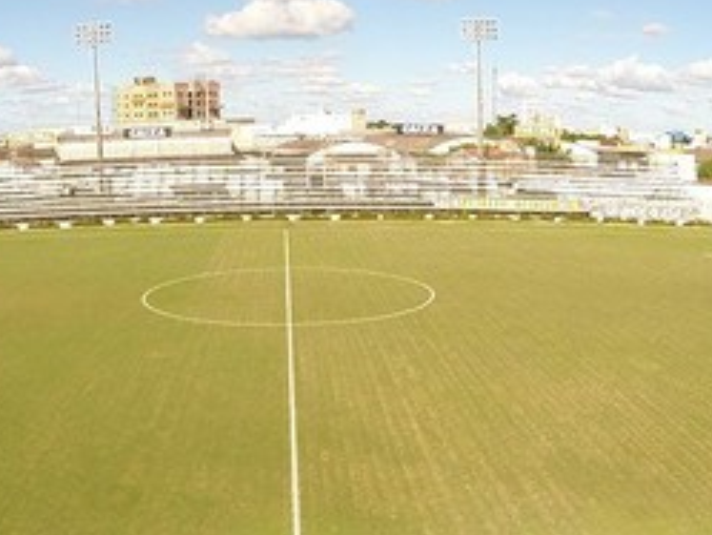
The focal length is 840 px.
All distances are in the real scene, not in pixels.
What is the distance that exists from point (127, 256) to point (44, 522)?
37217 millimetres

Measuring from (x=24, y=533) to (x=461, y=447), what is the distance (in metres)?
11.6

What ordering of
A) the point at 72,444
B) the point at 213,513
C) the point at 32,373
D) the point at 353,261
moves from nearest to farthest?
the point at 213,513, the point at 72,444, the point at 32,373, the point at 353,261

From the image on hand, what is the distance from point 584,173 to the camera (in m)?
80.5

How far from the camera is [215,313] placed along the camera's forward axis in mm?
38987

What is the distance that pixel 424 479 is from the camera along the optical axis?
21894 millimetres

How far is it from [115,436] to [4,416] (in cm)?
435

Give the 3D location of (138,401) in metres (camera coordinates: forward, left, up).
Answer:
(27.31, 7.19, -4.36)

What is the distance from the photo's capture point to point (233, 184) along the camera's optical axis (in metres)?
77.0

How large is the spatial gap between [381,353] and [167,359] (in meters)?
8.26

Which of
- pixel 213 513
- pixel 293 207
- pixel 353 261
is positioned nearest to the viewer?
pixel 213 513

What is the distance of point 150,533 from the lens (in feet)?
62.4

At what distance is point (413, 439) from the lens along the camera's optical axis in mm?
24559

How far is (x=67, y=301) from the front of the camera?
42.0 m

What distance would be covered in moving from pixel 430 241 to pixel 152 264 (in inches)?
792

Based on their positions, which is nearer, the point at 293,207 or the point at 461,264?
the point at 461,264

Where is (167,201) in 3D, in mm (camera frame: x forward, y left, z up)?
(75796, 17515, 6085)

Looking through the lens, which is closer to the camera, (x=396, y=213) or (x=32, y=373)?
(x=32, y=373)

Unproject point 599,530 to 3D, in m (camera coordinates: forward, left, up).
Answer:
(19.43, -5.32, -5.82)

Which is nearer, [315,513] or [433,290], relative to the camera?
[315,513]

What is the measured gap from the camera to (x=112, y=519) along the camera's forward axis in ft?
64.2

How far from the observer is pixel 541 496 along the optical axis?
69.0 feet

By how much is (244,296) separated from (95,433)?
18392mm
